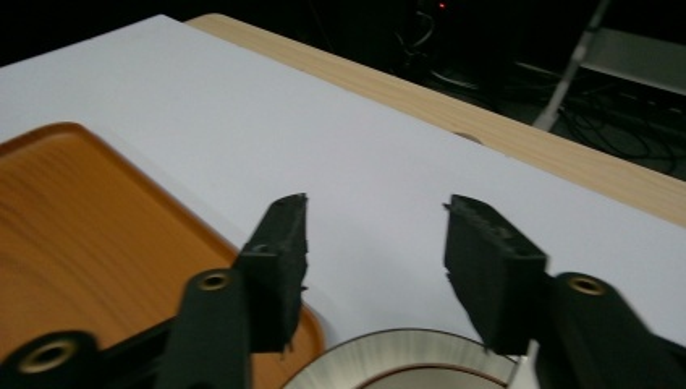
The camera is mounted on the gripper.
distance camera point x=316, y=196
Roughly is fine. The camera is 31 cm from point x=316, y=196.
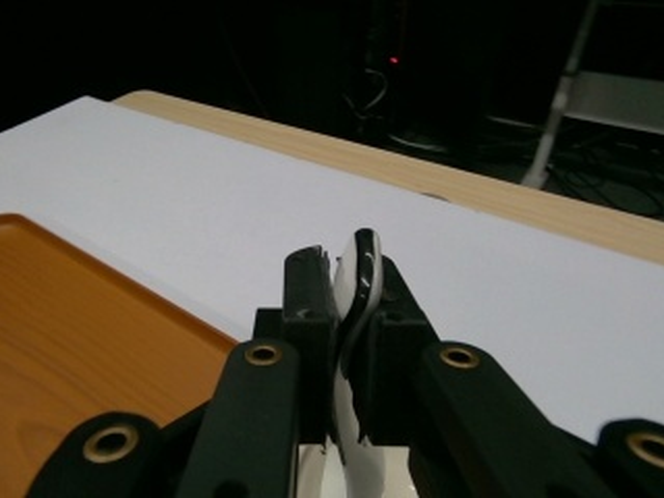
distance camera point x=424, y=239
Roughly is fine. The camera is 40 cm from point x=424, y=239.
